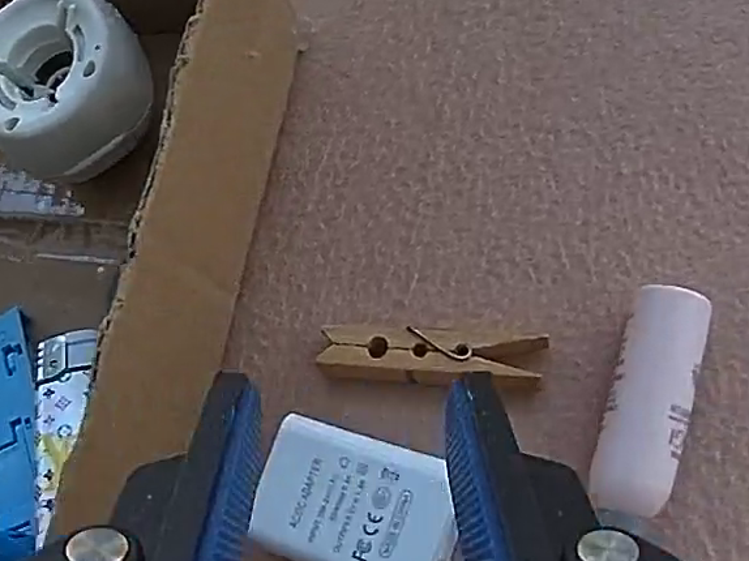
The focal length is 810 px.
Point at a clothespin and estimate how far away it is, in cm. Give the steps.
Pixel: (358, 351)
Opposite edges: (321, 351), (512, 357)
Size in pixels = √((512 - 321)² + (357 - 351)²) = 191 px
Real size ≈ 4.9 cm
Distance = focal length · real size / size in pixels = 810 · 4.9 / 191 = 20.8 cm
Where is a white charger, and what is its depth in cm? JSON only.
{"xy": [358, 510], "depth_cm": 17.5}
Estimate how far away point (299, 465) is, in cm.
18.4
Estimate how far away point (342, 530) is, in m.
0.173
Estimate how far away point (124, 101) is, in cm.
22.8
